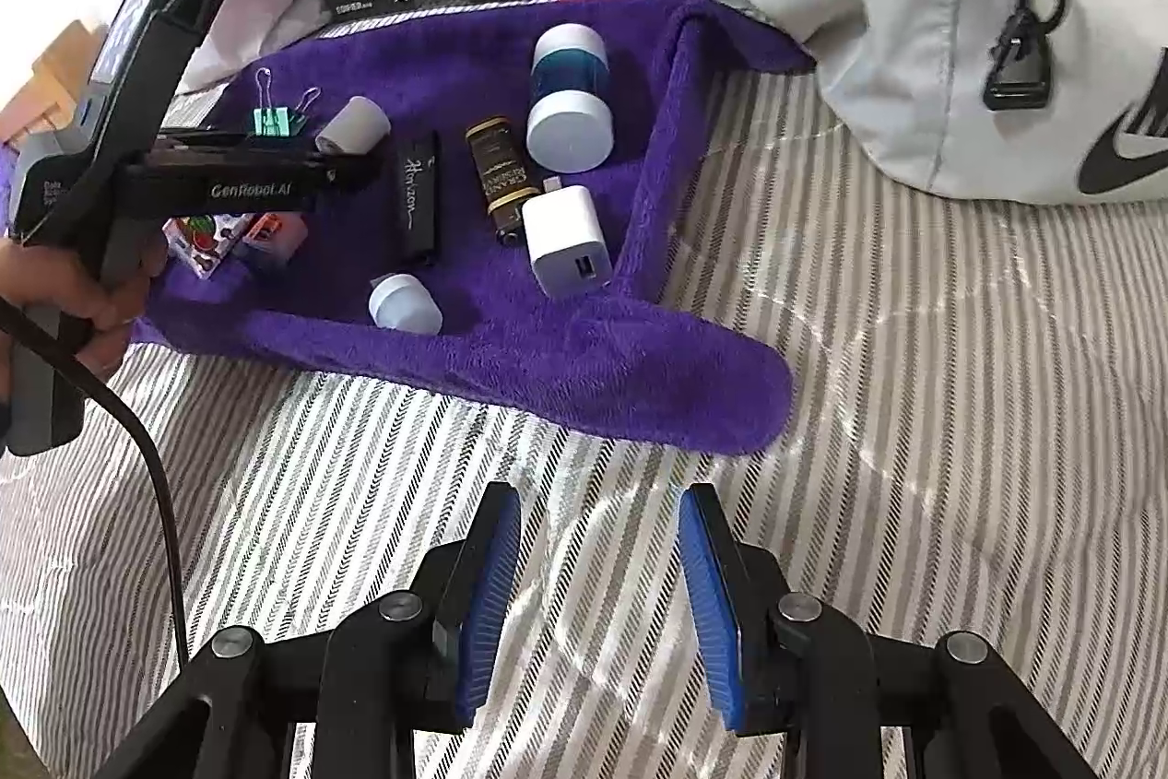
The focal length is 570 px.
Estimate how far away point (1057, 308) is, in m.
0.17
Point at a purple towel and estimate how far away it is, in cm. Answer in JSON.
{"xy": [616, 365], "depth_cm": 15.3}
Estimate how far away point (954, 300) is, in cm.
18.4
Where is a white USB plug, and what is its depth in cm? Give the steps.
Location: (565, 236)
Edge pixels: (527, 246), (599, 225)
Span in the image = √((599 - 527)² + (246 - 225)²) = 75 px
Physical span ≈ 2.6 cm
Distance = focal length × physical span / span in the image = 570 × 2.6 / 75 = 19.8 cm
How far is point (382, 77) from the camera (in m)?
0.31
